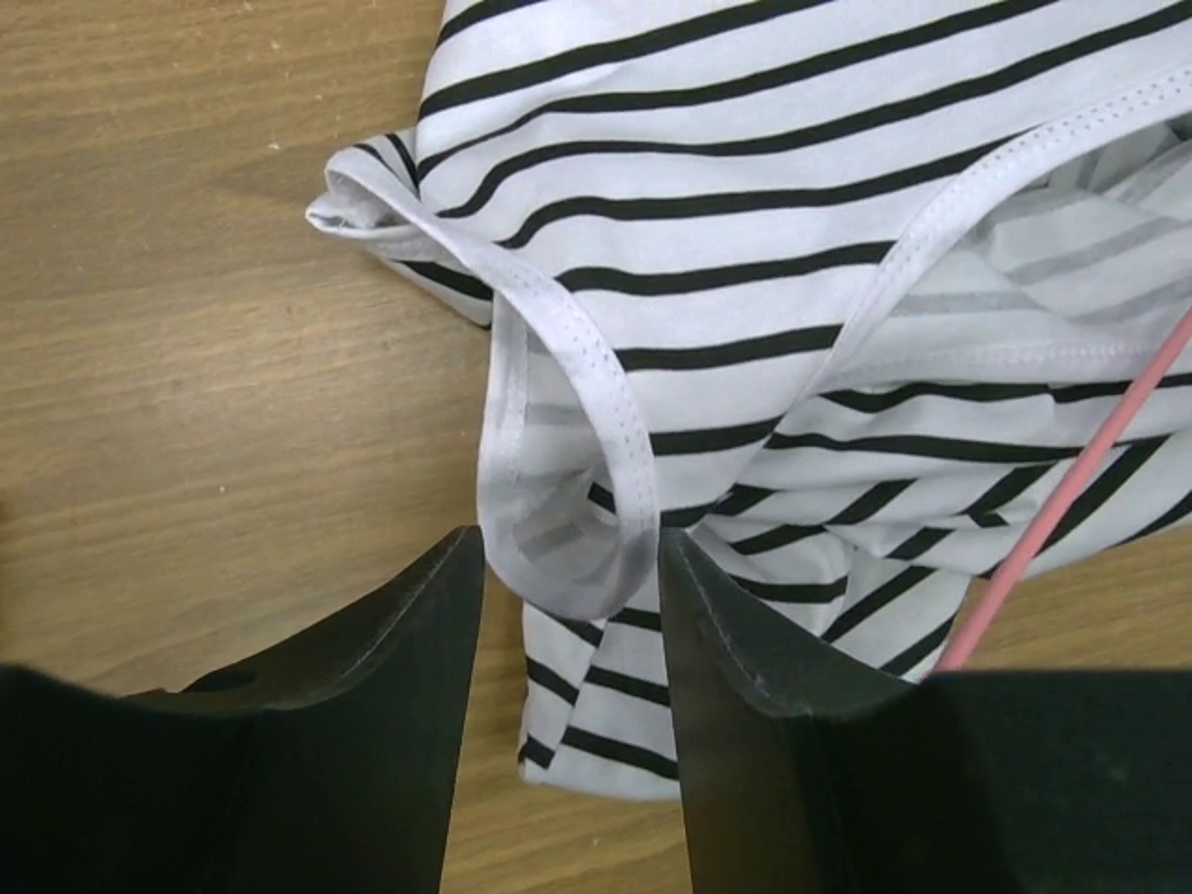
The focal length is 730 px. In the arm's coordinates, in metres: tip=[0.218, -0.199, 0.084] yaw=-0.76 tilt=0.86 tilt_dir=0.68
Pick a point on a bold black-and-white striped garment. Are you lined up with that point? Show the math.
Bold black-and-white striped garment: pixel (822, 270)
Going straight down, the gripper lands at: (558, 532)
Error right in the picture ≈ 0.057 m
Error up in the picture ≈ 0.059 m
Picture right, in the arm's axes = (cos(yaw), sin(yaw)) = (cos(-0.76), sin(-0.76)) = (0.725, -0.689)
Picture up, in the arm's axes = (-sin(yaw), cos(yaw)) = (0.689, 0.725)
Move = error right · picture right + error up · picture up = 0.057 · (0.725, -0.689) + 0.059 · (0.689, 0.725) = (0.082, 0.004) m
Target = tip + move = (0.218, -0.199) + (0.082, 0.004) = (0.300, -0.195) m
Length of the move = √(0.082² + 0.004²) = 0.082 m
Lined up (within 0.02 m)? 0.082 ≥ 0.02, so no
